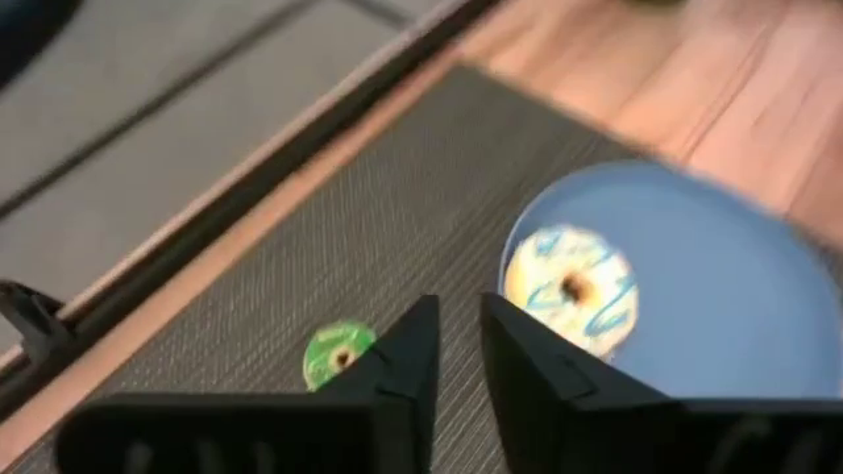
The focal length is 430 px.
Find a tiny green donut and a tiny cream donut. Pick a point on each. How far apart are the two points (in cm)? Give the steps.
Tiny green donut: pixel (340, 341), depth ≈ 27.2 cm
Tiny cream donut: pixel (569, 283), depth ≈ 25.8 cm
Difference in the image plane ≈ 14.6 cm
Depth difference = 27.2 − 25.8 = 1.4 cm
Straight-line distance = √(difference in the image plane² + depth difference²) = √(14.6² + 1.4²) = 14.7 cm
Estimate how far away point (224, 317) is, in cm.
30.3
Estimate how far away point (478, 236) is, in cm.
31.9
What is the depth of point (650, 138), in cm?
34.9
